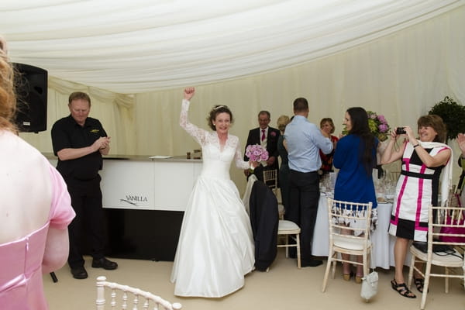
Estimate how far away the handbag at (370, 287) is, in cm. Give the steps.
Opposite edges: (371, 272), (368, 301)
True size ≈ 24.5 cm
Size in the image = √((371 - 368)² + (301 - 272)²) = 29 px
Focal length ≈ 370 px
Distance from the camera = focal length × true size / size in the image = 370 × 24.5 / 29 = 312.6 cm
